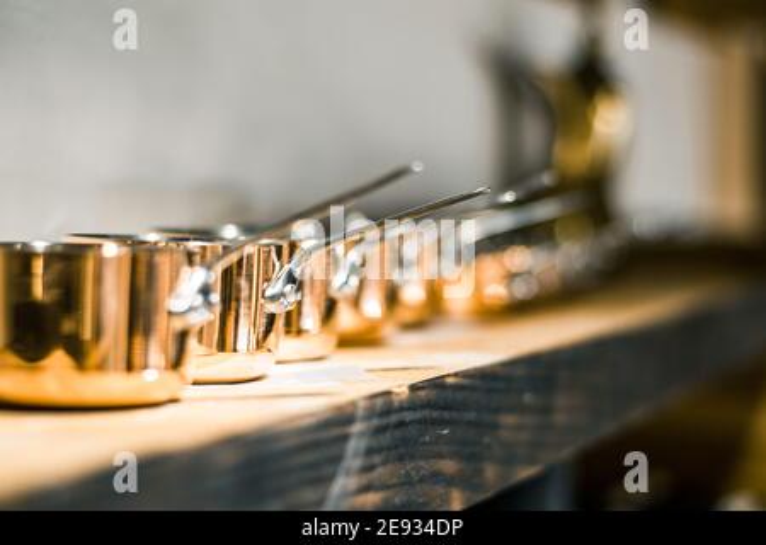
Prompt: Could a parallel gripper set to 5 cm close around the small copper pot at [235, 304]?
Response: Nope

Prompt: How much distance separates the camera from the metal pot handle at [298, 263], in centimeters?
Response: 81.0 cm

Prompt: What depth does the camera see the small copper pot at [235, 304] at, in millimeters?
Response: 790 mm

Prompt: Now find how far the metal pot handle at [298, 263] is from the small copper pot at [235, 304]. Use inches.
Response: 1.6 in

